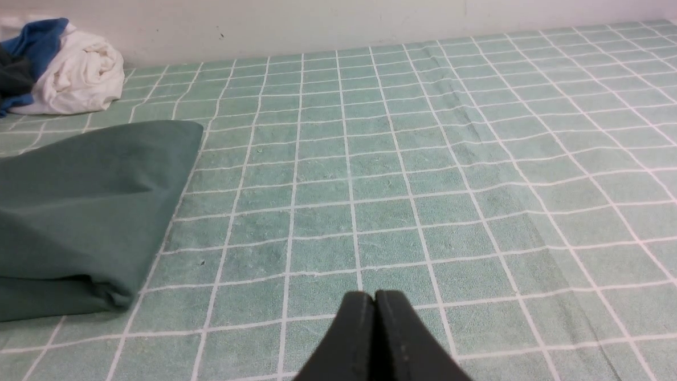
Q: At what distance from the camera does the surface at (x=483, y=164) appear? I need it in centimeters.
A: approximately 45.0 centimeters
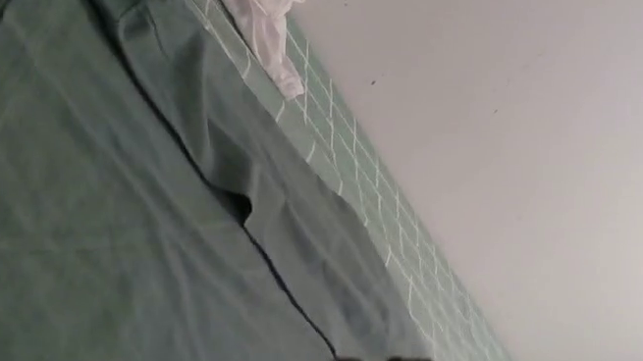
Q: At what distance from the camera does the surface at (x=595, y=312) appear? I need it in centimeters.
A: approximately 106.5 centimeters
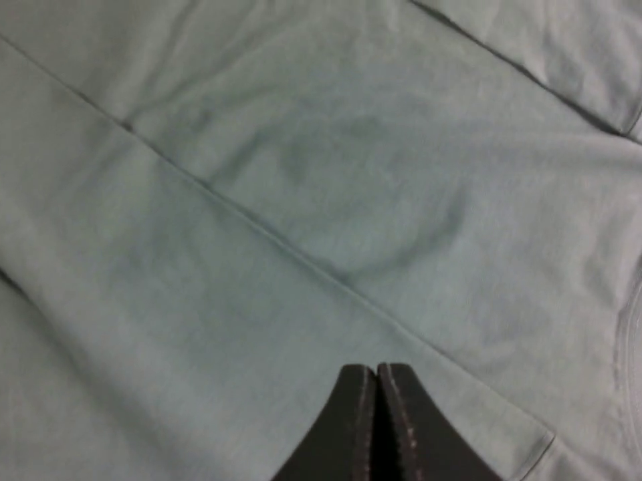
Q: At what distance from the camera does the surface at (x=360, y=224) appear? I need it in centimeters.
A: approximately 29.0 centimeters
